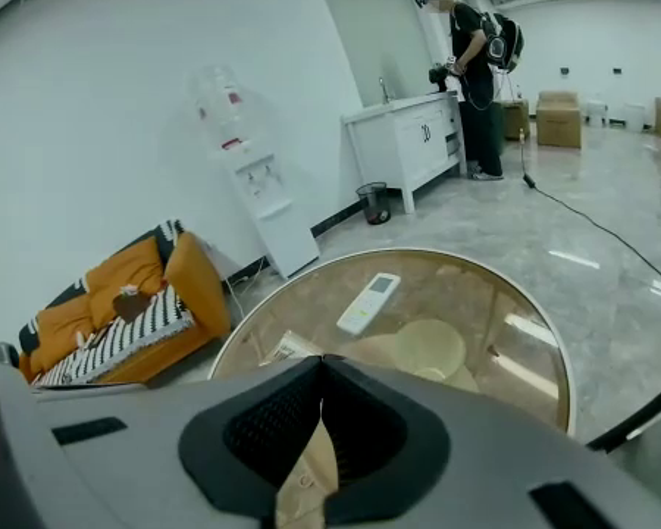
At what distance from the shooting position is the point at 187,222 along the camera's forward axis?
4.148 feet

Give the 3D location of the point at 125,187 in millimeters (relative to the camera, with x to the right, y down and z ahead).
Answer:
(-1227, -441, 991)

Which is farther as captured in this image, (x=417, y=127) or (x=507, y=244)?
(x=417, y=127)

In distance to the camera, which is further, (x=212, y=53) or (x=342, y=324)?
(x=212, y=53)

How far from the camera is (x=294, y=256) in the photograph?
1418 mm

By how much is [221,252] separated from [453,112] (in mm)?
2244

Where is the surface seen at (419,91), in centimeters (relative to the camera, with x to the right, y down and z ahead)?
(104.6, -197.6, 204.8)

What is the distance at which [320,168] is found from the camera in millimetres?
1627

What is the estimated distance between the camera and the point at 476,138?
158.3 centimetres

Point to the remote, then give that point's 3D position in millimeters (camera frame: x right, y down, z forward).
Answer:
(369, 300), at (72, 67, 409)

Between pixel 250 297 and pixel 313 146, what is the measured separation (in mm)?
1183

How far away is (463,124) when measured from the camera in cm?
167.7

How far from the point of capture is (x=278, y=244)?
1329 mm

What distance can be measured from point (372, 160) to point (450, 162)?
0.778 metres

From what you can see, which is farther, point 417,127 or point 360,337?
point 417,127

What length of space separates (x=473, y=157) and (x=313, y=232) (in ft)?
5.528

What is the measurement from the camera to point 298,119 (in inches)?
55.03

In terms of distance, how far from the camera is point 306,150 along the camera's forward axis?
151.2 centimetres
